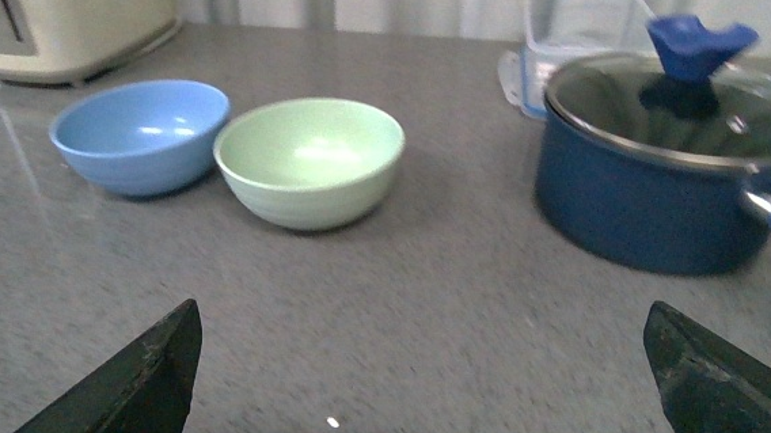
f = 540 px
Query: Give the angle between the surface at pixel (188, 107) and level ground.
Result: 67 degrees.
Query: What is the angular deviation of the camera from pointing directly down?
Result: 54 degrees.
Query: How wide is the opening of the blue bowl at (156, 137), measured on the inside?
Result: 12.6 cm.
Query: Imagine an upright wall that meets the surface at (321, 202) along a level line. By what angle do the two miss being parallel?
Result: 16 degrees.
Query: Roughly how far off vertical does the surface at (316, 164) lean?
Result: 52 degrees.
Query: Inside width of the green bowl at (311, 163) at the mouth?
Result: 12.2 cm.
